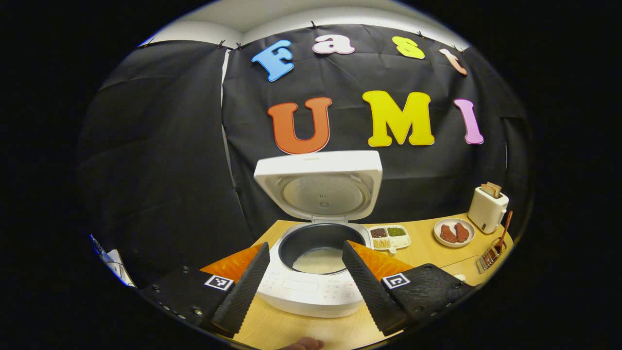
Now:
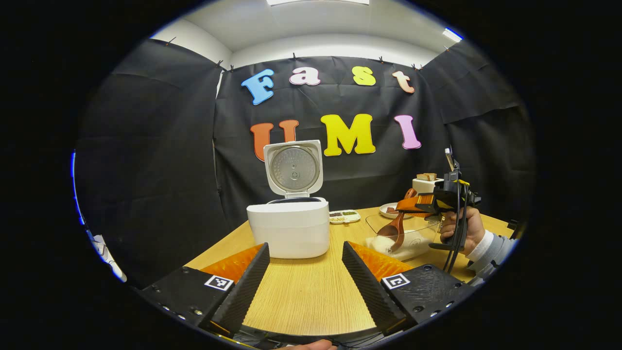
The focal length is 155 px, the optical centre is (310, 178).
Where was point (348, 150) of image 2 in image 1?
[400, 140]
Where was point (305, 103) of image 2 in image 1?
[339, 76]
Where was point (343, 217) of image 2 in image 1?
[389, 240]
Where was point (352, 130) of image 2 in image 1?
[405, 113]
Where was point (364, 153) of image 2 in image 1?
[421, 145]
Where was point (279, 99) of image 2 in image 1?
[302, 73]
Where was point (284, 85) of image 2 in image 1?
[307, 55]
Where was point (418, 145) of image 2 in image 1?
[480, 140]
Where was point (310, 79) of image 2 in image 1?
[341, 47]
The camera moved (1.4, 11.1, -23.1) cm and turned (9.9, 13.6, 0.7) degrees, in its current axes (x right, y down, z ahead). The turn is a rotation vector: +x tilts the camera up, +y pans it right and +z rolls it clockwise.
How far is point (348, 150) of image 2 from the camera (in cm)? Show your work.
Same point in image 1: (400, 140)
Lens distortion: too large to triangulate
Estimated depth ~ 89.8 cm
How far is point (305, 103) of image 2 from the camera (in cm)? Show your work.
Same point in image 1: (339, 76)
Lens distortion: too large to triangulate
Estimated depth ~ 87.7 cm
